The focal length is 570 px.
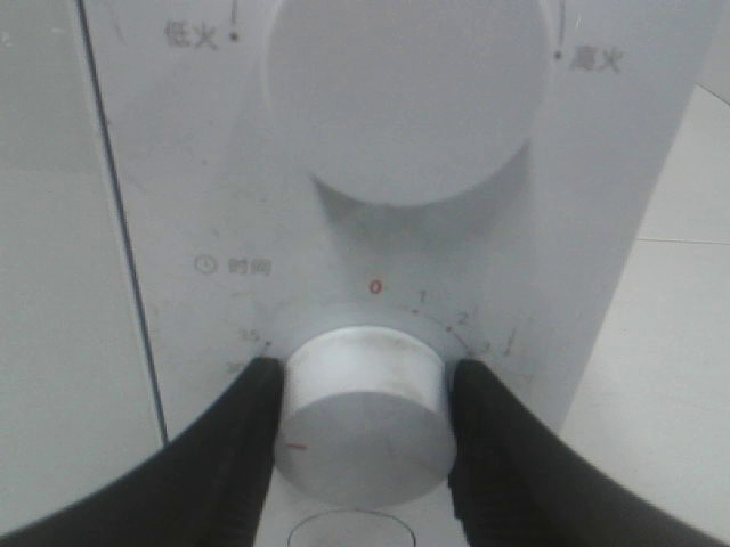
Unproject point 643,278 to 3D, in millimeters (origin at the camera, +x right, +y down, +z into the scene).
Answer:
(173, 16, 358)

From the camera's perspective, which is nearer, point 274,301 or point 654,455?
point 274,301

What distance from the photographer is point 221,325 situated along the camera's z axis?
116 millimetres

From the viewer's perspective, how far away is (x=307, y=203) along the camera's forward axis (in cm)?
10.0

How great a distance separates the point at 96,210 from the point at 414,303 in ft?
0.199

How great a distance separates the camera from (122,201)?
0.332 feet

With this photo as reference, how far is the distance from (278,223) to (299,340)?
2.7cm

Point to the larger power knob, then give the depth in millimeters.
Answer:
(399, 92), 73 millimeters

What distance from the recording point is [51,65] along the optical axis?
0.088 m

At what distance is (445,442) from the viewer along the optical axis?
0.356ft

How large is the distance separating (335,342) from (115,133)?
0.054 meters

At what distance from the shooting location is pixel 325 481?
11.5 centimetres

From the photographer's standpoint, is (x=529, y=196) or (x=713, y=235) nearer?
(x=529, y=196)

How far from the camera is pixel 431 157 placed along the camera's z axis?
7.7 cm

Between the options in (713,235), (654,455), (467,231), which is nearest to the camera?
(467,231)

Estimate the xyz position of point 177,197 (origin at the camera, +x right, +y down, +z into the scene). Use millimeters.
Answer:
(-33, -10, 100)

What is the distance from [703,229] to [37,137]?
0.437 metres

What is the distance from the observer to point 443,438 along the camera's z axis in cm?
10.8
